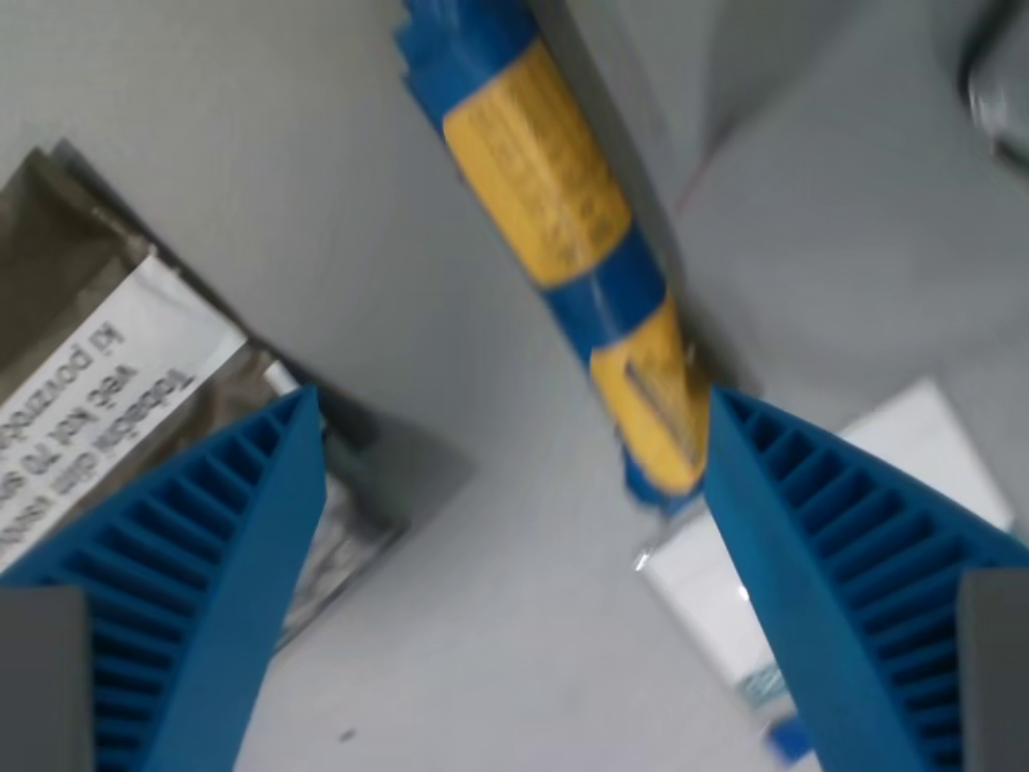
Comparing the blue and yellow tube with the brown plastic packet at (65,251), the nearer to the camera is the blue and yellow tube.
